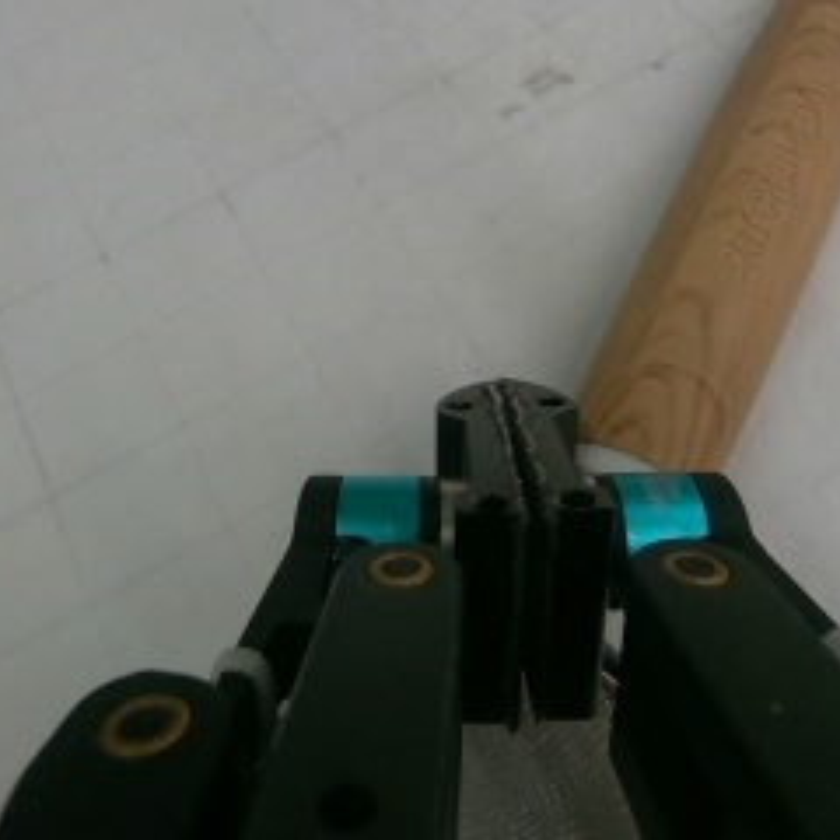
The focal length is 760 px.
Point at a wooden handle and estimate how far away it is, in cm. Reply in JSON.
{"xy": [691, 341], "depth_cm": 11.5}
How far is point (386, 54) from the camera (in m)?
0.153
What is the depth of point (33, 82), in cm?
16.1
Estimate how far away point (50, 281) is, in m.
0.143
